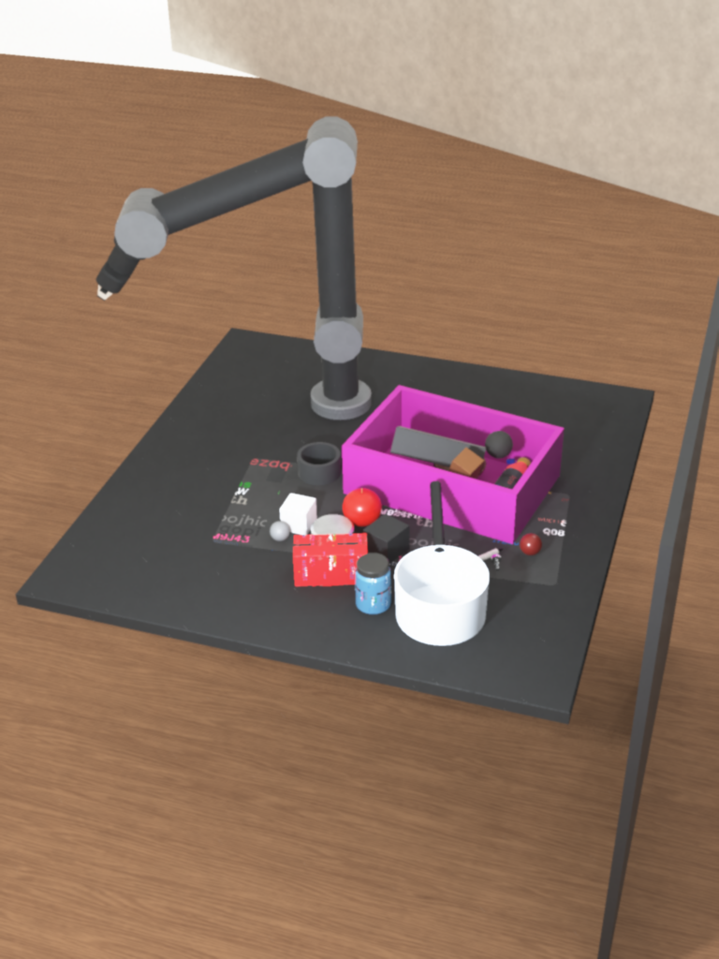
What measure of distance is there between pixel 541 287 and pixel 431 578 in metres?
2.841

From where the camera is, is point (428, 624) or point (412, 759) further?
point (412, 759)

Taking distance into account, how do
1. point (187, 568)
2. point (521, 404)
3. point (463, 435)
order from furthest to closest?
point (521, 404)
point (463, 435)
point (187, 568)

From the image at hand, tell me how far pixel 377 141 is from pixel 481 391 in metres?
3.594

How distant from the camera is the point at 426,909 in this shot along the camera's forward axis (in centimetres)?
279.6

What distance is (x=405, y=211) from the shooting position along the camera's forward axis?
5678 mm

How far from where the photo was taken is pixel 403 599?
2.336m

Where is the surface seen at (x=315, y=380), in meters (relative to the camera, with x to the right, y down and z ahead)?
(-0.105, -0.234, 3.091)

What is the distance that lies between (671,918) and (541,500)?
0.935 metres

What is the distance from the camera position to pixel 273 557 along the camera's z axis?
255.9 centimetres

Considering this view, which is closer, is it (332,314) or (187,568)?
(187,568)

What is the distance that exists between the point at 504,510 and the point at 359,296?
8.648 feet

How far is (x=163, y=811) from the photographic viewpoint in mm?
3024

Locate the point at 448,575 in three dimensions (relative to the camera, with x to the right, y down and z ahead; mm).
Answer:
(168, 181, 2462)

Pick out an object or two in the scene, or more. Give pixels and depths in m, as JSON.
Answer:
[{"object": "pot", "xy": [441, 585], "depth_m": 2.476}]

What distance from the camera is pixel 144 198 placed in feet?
8.761

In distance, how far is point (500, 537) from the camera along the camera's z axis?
101.78 inches

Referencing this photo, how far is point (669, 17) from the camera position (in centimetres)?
532.6
